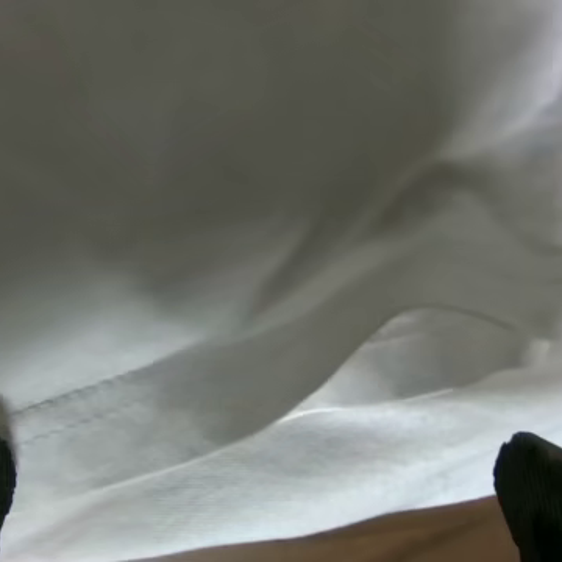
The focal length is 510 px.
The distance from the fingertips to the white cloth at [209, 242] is 4 centimetres.
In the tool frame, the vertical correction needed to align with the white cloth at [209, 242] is 3 centimetres up.
